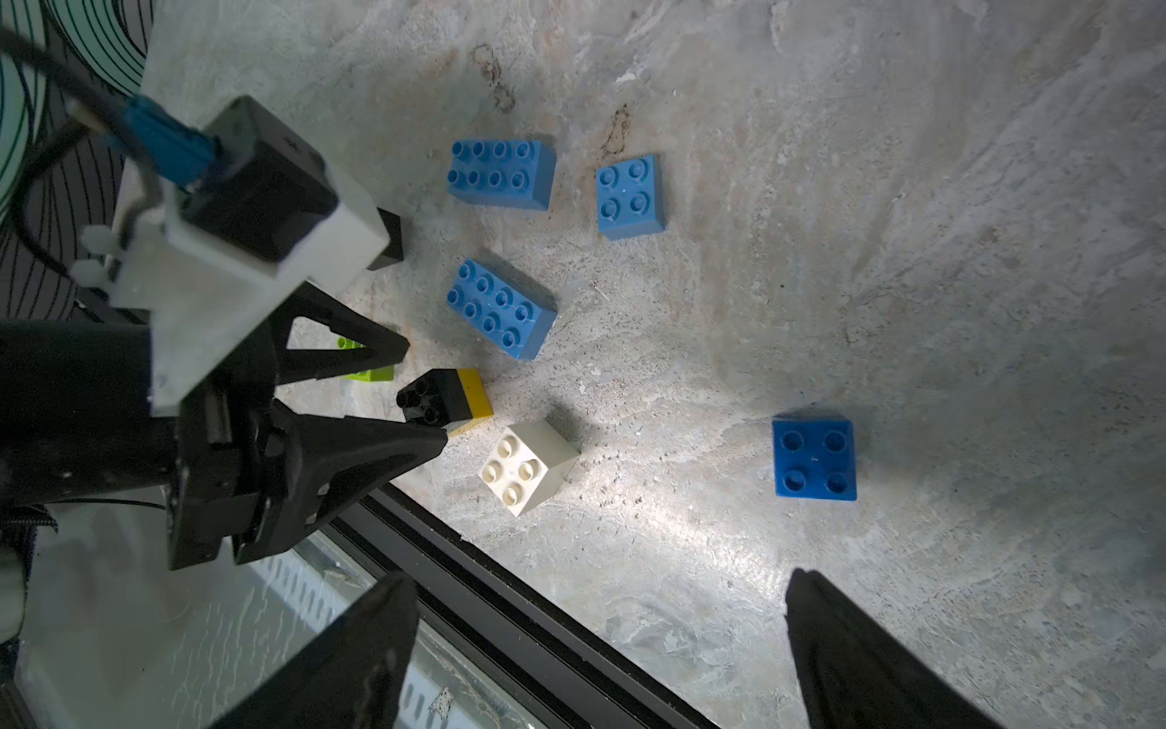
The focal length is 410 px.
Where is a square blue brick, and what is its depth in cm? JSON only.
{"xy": [814, 457], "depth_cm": 17.5}
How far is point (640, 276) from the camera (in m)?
0.223
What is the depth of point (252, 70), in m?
0.345
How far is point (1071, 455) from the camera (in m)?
0.162
